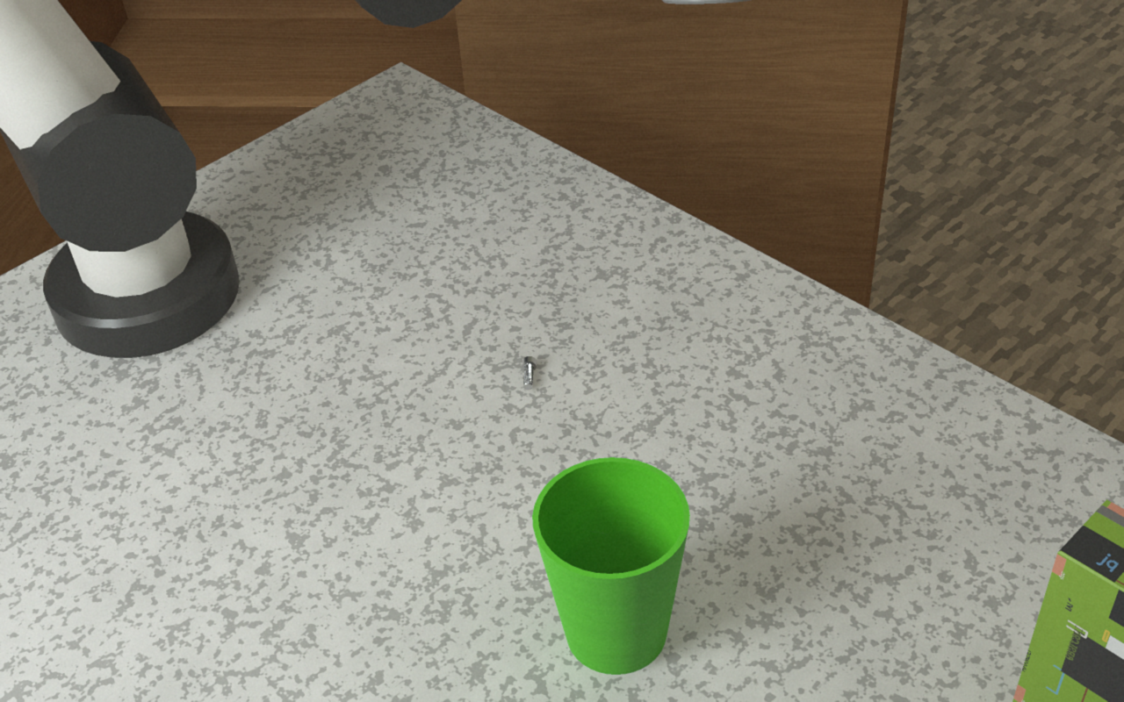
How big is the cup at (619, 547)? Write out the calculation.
True size ≈ 11.2 cm
Edges: (593, 459), (654, 660)
Size in the image = sqrt((654 - 593)^2 + (660 - 459)^2) = 210 px
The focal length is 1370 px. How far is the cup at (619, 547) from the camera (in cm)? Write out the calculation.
Depth = focal length * true size / size in the image = 1370 * 11.2 / 210 = 73.1 cm
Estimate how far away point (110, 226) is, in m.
0.859
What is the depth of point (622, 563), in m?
0.744
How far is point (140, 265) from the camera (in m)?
0.906
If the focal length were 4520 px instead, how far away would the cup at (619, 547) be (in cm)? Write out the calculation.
Depth = focal length * true size / size in the image = 4520 * 11.2 / 210 = 241.1 cm
